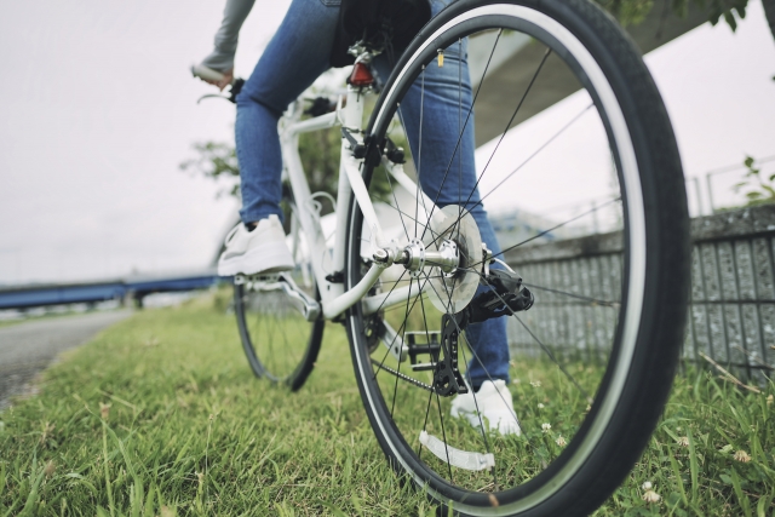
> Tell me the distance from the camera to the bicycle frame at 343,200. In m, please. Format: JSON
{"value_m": 1.30}
